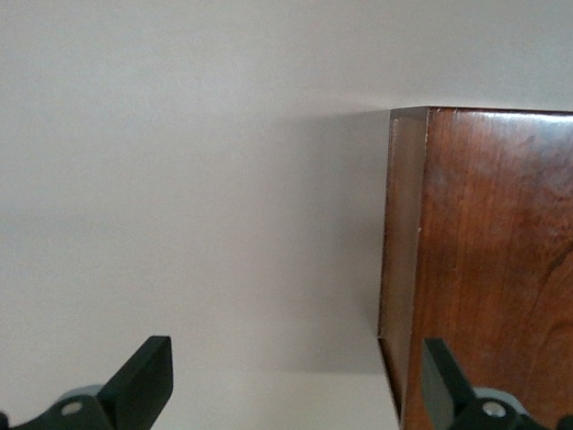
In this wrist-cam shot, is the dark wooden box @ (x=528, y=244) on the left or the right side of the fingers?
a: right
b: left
a
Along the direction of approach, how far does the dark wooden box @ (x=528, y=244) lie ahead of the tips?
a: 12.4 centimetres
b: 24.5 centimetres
b
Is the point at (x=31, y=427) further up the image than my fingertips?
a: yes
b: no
b
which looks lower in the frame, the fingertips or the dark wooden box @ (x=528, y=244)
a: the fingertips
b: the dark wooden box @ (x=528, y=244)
a
